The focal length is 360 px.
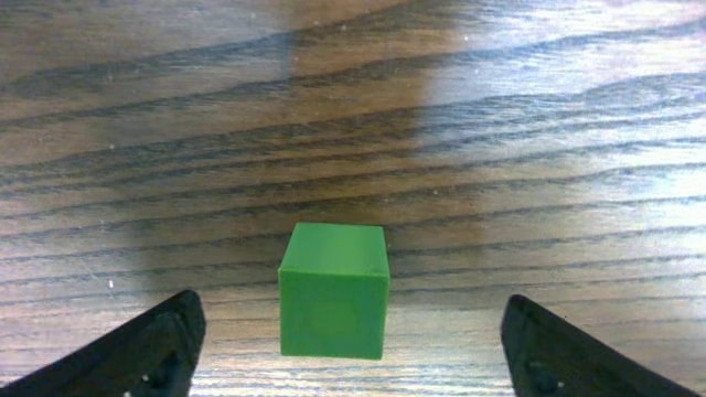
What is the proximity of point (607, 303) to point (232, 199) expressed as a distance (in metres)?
0.123

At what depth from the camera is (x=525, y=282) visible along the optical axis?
11.4cm

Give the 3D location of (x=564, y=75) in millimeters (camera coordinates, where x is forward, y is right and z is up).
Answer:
(91, 54, 32)

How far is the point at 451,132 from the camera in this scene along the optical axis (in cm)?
9.6

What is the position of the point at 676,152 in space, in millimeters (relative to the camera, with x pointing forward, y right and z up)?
(98, 89, 14)

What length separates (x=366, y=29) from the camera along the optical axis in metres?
0.087

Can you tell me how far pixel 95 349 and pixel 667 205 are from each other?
0.479ft

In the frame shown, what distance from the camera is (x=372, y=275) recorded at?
0.274ft

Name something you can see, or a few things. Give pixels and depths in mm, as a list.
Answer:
- green cube (334, 289): 84 mm

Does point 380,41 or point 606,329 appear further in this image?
point 606,329

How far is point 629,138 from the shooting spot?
0.317 ft

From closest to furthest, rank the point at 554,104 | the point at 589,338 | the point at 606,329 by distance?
1. the point at 589,338
2. the point at 554,104
3. the point at 606,329

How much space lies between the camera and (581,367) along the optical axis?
2.59 inches

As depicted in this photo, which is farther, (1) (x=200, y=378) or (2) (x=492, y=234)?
(1) (x=200, y=378)

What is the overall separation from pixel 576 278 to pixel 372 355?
71mm

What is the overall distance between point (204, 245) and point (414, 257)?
0.064m

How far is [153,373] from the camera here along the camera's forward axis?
82 millimetres

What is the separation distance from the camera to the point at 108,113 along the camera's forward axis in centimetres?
9.4
